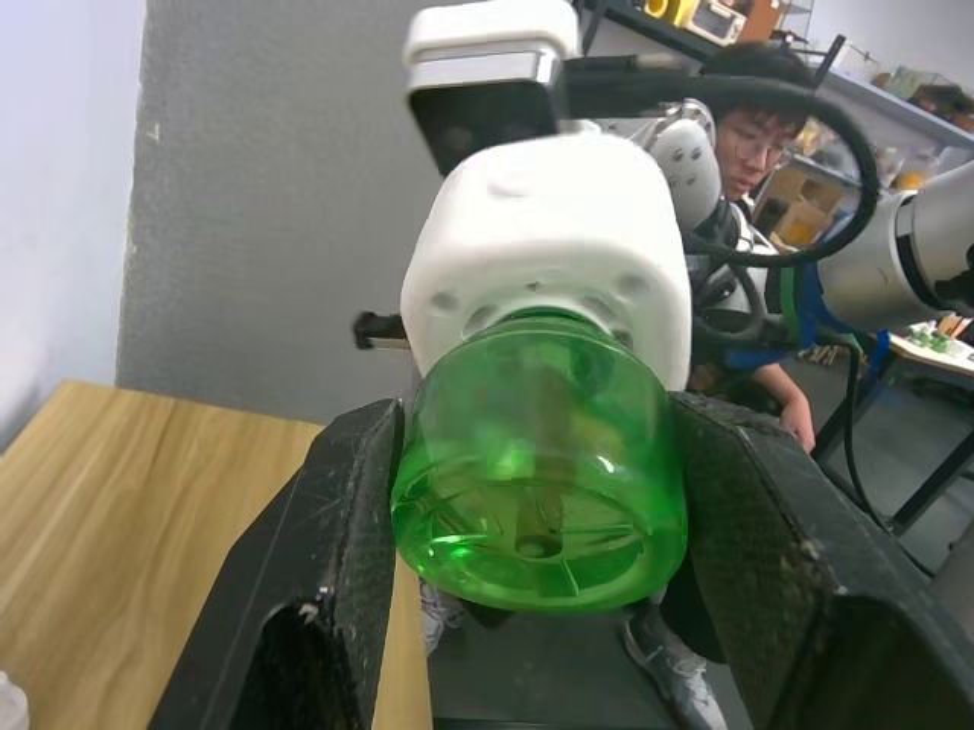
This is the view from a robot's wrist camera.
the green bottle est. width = 41 mm.
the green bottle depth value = 77 mm.
